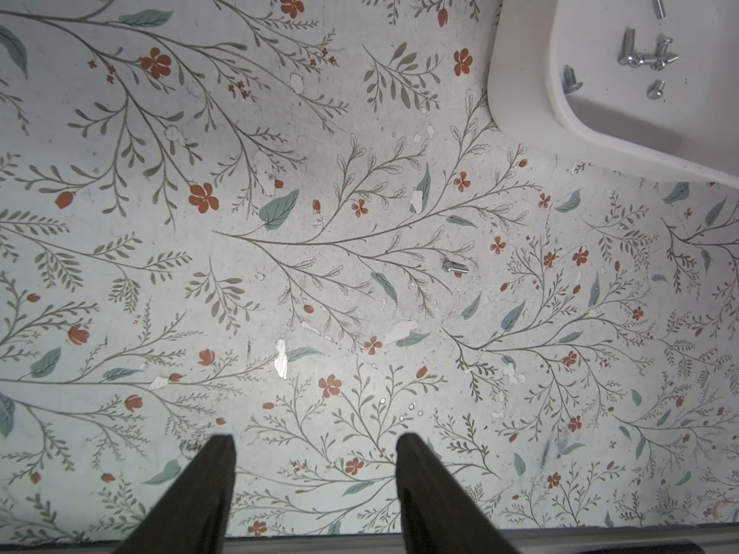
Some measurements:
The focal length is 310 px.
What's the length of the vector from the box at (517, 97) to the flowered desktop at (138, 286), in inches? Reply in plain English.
The flowered desktop at (138, 286) lies at a distance from the box at (517, 97) of about 10.8 inches.
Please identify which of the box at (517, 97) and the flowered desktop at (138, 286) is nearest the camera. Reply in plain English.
Of the box at (517, 97) and the flowered desktop at (138, 286), the lower depth value goes to the flowered desktop.
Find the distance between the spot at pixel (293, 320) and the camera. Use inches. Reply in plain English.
The distance between the camera and the spot at pixel (293, 320) comes out to 8.9 inches.
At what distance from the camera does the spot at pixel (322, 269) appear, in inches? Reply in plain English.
Relative to the camera, the spot at pixel (322, 269) sits at a depth of 8.9 inches.
